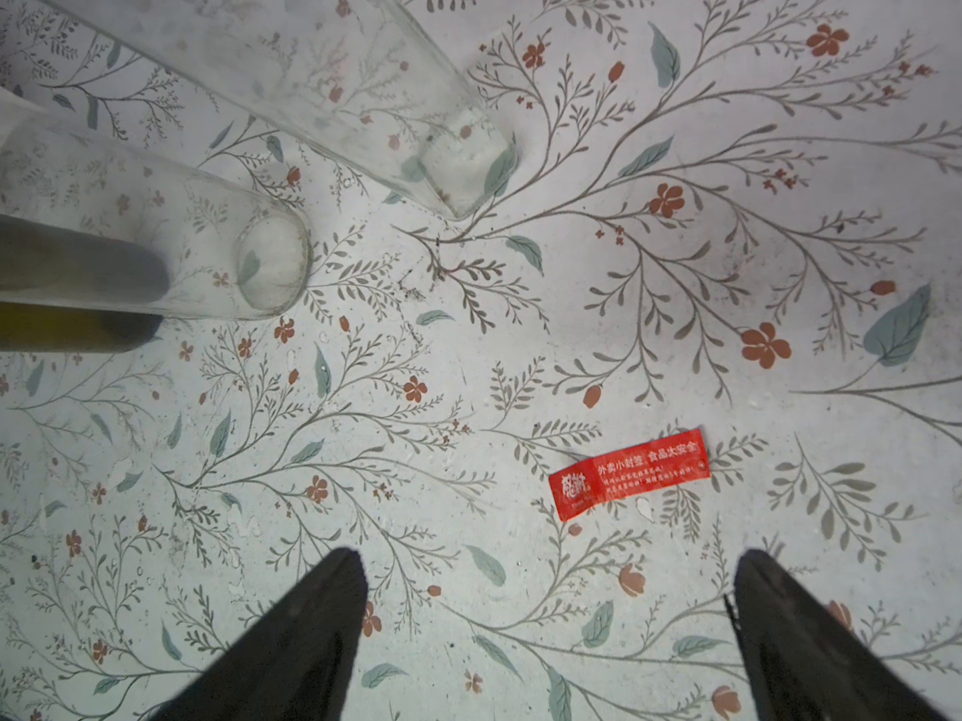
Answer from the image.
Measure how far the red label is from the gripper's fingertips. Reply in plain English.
Straight-line range from the fingertips to the red label: 12.6 centimetres.

